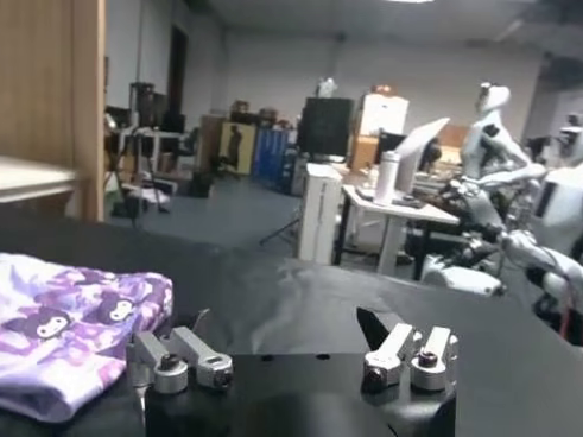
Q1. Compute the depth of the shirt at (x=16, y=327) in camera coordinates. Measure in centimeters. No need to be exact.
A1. I'd estimate 31 centimeters.

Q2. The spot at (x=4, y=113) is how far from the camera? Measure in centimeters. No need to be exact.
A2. It's about 152 centimeters away.

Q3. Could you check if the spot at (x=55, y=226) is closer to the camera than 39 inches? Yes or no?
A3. yes

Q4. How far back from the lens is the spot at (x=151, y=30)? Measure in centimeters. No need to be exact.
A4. I'd say 614 centimeters.

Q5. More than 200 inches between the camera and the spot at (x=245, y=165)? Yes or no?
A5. yes

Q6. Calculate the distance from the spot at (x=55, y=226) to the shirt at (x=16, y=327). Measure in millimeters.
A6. I get 414 millimeters.

